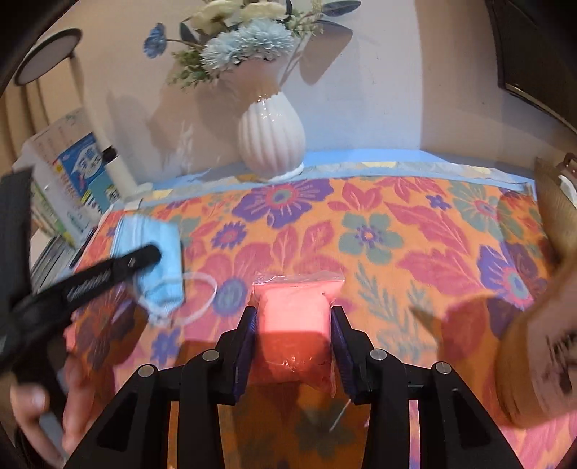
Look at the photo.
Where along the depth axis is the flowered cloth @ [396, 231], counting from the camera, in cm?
18.6 centimeters
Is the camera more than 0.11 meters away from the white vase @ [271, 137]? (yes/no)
Yes
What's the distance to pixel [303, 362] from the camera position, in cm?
9.5 centimeters
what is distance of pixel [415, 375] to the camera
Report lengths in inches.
2.5 inches
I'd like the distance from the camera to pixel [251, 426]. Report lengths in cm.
10.1 centimeters
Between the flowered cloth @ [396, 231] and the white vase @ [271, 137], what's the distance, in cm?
17.8 centimeters
